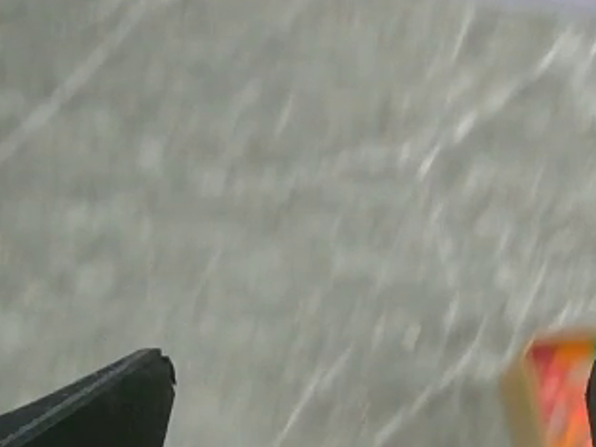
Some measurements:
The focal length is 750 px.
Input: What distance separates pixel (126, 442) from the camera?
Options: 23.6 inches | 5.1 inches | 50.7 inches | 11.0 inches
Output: 5.1 inches
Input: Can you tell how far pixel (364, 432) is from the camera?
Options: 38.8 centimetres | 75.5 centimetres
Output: 38.8 centimetres
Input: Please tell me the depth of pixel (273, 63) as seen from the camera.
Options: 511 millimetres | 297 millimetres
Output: 511 millimetres
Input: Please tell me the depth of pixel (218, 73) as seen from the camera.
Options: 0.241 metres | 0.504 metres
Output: 0.504 metres
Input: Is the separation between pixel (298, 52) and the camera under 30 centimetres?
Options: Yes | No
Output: No
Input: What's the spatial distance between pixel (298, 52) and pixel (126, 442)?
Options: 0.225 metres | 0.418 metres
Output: 0.418 metres
